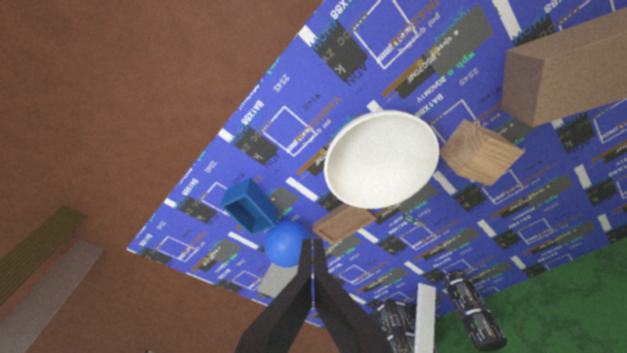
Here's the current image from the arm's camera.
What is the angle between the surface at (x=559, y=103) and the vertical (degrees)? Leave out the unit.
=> 90
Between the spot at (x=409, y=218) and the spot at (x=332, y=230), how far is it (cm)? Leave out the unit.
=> 12.9
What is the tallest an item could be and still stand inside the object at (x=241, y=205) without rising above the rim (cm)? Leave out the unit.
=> 3.3
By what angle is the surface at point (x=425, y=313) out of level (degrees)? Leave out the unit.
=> 54
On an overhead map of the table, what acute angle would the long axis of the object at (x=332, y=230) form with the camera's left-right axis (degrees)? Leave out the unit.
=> 42
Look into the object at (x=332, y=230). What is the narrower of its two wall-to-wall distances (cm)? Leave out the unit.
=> 4.1
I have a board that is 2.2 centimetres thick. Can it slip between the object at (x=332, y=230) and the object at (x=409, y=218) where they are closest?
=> Yes.
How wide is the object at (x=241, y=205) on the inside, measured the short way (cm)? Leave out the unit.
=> 3.7
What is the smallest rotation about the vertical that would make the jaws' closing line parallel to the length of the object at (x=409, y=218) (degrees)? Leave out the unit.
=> 30
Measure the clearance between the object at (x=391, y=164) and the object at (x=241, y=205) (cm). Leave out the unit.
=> 10.4
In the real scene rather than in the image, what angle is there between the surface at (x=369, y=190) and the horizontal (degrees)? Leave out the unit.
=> 56
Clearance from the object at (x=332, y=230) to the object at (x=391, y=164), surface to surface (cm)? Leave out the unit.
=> 2.7
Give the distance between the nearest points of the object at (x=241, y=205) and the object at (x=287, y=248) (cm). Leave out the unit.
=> 0.6
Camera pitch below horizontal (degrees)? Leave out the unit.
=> 54
